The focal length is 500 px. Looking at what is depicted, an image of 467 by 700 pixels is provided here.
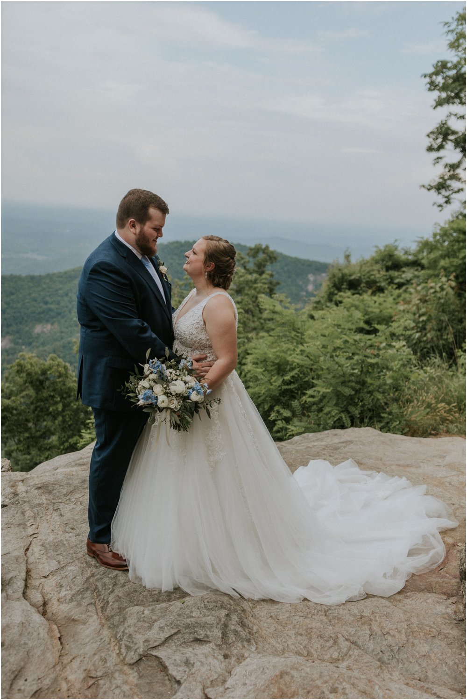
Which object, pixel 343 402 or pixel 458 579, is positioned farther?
pixel 343 402

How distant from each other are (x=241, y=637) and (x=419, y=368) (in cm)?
751

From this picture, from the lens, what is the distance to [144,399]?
2982 mm

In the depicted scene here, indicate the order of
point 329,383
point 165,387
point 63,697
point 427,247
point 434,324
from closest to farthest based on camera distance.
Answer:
point 63,697 → point 165,387 → point 329,383 → point 434,324 → point 427,247

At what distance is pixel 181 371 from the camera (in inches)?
122

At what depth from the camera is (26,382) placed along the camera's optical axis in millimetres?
21891

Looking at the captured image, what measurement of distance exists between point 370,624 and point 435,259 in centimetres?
1034

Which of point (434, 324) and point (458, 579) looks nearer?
point (458, 579)

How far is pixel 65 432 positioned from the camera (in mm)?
22547

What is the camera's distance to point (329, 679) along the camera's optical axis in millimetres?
2264

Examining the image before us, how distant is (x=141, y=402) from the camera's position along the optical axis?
9.79 feet

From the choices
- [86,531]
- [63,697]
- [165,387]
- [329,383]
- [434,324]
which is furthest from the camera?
[434,324]

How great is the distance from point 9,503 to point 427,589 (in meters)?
3.19

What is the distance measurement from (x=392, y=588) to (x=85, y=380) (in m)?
2.46

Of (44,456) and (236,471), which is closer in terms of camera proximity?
(236,471)

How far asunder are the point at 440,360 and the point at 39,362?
1758 cm

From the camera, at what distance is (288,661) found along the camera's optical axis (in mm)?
2369

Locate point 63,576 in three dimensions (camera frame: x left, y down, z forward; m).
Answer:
(1.09, 1.45, 3.20)

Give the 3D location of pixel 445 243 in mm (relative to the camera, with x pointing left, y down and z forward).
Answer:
(-5060, -2549, 11961)

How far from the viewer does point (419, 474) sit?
204 inches

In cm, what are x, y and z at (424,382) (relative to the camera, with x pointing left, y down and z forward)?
(-305, 52, 798)

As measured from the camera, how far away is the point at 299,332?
8430 millimetres

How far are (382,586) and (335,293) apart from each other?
43.3 ft
